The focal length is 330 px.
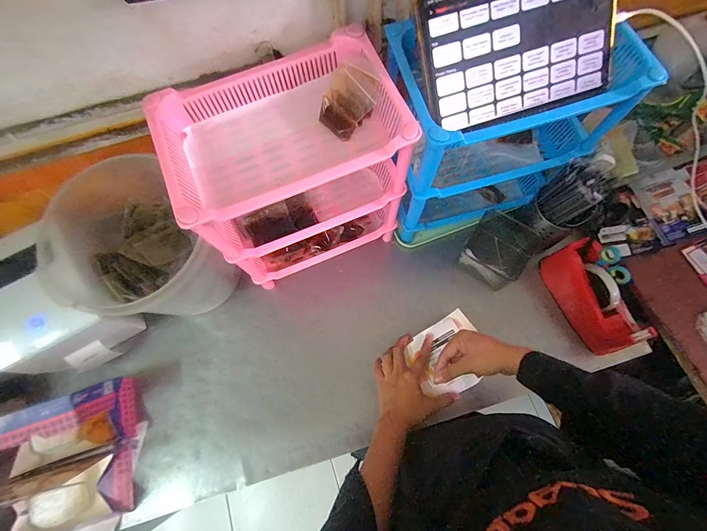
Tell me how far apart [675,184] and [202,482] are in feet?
3.609

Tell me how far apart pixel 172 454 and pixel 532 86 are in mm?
829

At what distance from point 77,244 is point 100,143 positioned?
0.569 ft

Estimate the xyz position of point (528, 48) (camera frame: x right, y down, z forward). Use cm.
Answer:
(22.3, -27.6, 42.6)

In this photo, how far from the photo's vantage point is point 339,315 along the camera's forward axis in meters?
0.690

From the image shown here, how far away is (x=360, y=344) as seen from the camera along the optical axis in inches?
26.70

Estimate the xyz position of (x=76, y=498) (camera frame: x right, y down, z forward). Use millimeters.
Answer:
(-459, 387, 554)

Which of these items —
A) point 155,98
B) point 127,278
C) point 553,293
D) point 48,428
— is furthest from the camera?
point 553,293

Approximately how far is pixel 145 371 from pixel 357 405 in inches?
16.60

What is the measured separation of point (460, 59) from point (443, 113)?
6.2 cm

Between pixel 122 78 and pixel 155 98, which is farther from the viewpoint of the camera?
pixel 122 78

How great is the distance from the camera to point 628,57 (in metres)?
0.437

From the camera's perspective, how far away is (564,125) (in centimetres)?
57.3

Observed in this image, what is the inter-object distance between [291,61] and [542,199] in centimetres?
46.6

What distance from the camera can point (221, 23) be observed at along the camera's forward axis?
0.459 m

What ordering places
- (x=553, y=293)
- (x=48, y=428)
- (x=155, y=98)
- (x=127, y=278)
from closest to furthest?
(x=155, y=98)
(x=48, y=428)
(x=127, y=278)
(x=553, y=293)

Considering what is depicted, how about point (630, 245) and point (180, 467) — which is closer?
point (180, 467)

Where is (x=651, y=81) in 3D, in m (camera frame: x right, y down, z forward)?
(0.368, -0.227, 0.414)

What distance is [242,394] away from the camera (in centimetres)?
64.1

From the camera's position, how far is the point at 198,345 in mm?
670

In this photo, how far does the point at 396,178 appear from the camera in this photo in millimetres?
524

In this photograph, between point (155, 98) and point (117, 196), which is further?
point (117, 196)

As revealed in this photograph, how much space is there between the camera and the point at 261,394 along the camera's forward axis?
639 mm
